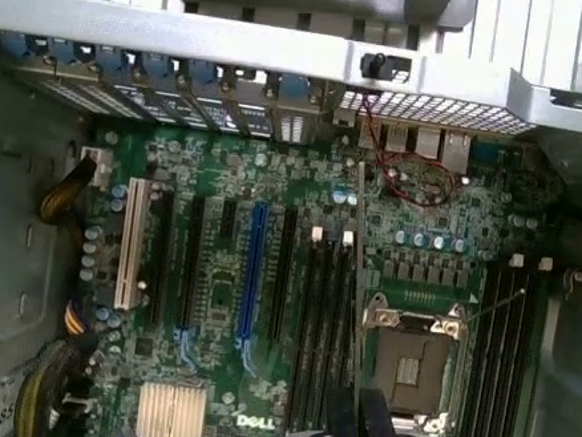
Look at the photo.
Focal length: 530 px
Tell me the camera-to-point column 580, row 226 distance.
0.332 m.

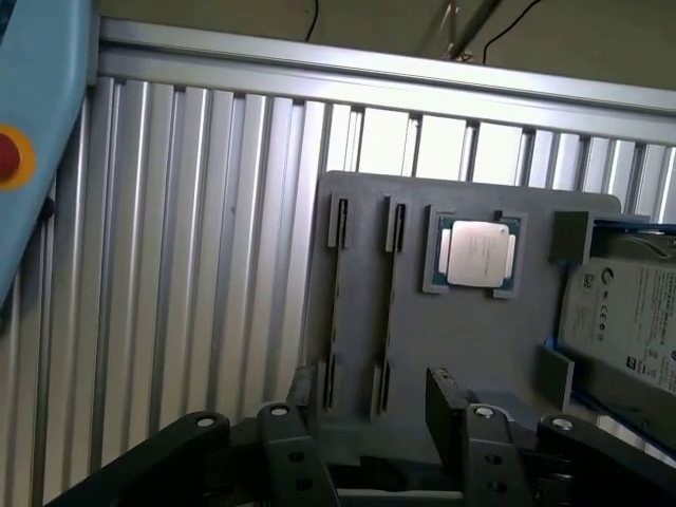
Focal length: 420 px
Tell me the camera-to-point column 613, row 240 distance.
0.238 m.

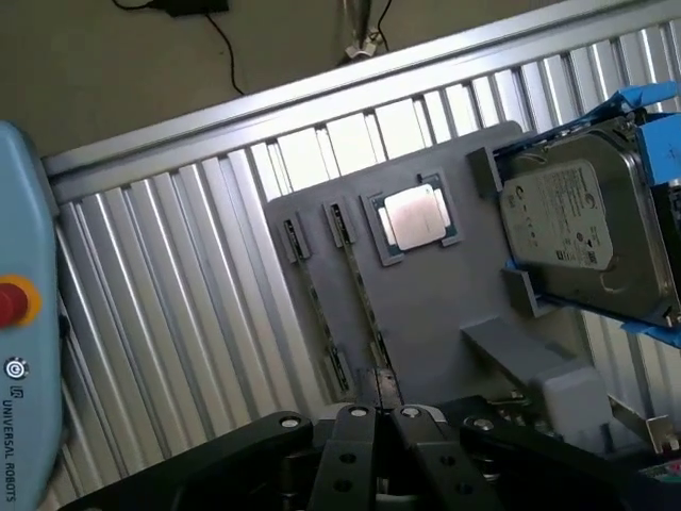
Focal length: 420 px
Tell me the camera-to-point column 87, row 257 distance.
0.332 m.

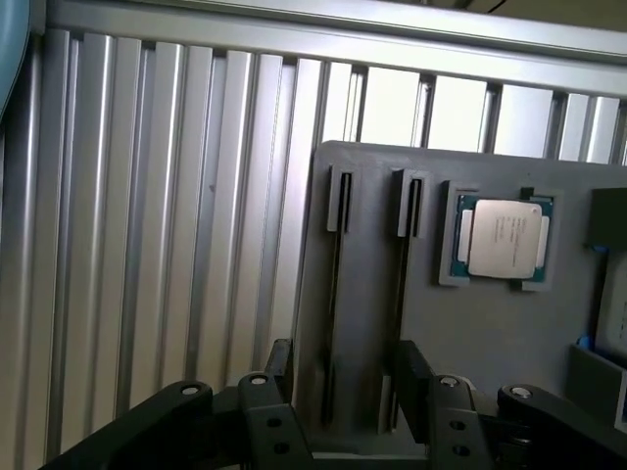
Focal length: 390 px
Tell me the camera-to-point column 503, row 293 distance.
0.225 m.

